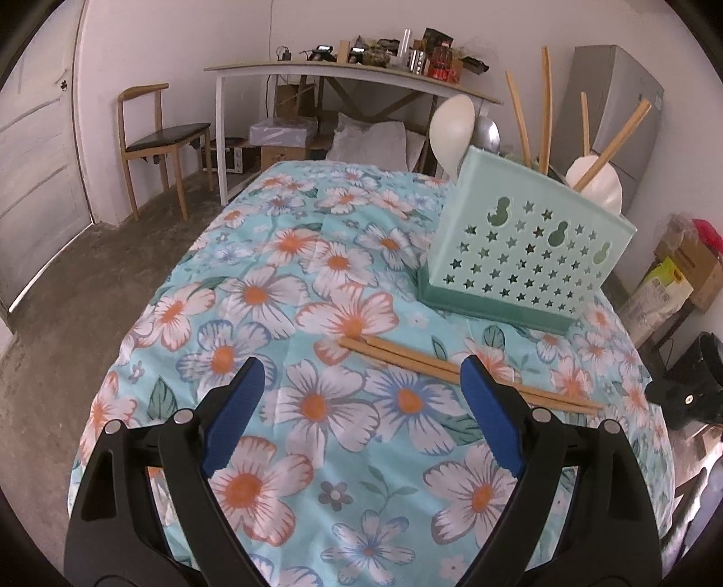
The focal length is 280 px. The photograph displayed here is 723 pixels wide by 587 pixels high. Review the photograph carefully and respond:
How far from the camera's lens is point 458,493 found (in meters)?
0.123

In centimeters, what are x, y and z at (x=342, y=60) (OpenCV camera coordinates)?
(-9.8, -107.2, 98.4)

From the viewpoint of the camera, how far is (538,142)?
5.744 ft

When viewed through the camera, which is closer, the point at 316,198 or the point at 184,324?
the point at 184,324

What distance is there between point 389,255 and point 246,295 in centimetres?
13.8

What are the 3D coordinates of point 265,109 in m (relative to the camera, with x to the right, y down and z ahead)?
(-0.876, -1.585, 2.002)

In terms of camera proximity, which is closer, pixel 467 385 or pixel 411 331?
pixel 467 385

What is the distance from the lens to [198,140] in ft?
3.756

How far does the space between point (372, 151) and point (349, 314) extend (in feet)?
4.649

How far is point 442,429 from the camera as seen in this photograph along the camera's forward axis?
15.3cm

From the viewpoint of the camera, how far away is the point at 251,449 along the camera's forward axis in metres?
0.127

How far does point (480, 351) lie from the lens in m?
0.202

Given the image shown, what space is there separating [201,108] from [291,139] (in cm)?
93.6

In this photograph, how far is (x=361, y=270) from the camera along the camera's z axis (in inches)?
9.05

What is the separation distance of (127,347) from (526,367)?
12.83 inches

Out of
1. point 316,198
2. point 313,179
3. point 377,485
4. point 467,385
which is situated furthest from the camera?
point 313,179

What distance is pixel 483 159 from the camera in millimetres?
158

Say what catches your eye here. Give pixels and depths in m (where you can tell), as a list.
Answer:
- white spoon (452, 122): 0.167 m
- black bin (692, 389)
- cluttered white desk (344, 72): 0.802 m
- floral tablecloth (280, 289): 0.203 m
- mint green caddy (529, 253): 0.198 m
- grey fridge (624, 104)
